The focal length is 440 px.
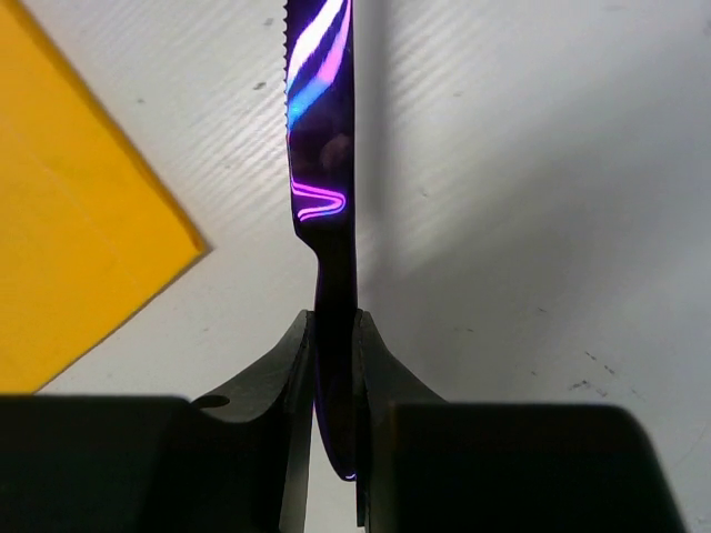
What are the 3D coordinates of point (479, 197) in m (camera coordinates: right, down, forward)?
(0.046, -0.028, 0.161)

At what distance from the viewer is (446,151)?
158mm

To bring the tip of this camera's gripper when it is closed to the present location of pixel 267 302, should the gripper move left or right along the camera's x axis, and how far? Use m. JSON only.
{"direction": "left", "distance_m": 0.033}

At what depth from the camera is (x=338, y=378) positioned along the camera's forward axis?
0.454 feet

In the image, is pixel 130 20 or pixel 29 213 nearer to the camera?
pixel 130 20

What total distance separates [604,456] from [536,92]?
14.5 cm

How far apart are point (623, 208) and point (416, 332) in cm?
9.0

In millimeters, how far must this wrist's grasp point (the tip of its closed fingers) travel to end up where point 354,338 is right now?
35

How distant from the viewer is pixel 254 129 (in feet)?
0.55

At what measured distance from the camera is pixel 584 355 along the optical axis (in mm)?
173

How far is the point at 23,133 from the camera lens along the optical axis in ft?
0.61

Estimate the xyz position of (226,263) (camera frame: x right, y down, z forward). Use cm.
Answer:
(-5.6, -0.4, 18.9)

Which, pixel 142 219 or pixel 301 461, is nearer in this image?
pixel 301 461

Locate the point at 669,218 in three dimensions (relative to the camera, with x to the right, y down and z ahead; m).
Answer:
(0.111, -0.019, 0.152)

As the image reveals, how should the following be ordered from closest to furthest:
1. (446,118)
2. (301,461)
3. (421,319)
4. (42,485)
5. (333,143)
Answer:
(42,485), (301,461), (333,143), (446,118), (421,319)

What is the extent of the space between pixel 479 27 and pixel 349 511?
0.22 metres

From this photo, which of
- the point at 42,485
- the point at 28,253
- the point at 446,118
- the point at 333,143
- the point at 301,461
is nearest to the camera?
the point at 42,485

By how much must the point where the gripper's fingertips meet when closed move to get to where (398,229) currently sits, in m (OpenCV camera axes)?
(0.023, -0.034, 0.021)

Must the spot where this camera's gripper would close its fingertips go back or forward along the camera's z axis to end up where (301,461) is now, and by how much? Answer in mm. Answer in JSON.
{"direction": "back", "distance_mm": 54}

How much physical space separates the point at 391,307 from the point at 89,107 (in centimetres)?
14.9

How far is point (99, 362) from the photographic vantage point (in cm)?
22.1

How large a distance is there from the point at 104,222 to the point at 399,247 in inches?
5.17

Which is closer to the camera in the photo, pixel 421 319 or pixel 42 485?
pixel 42 485

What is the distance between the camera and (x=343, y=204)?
0.416ft

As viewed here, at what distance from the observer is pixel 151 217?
18.8cm

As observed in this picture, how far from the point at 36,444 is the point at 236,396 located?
0.05 metres

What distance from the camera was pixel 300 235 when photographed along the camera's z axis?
13.1 centimetres
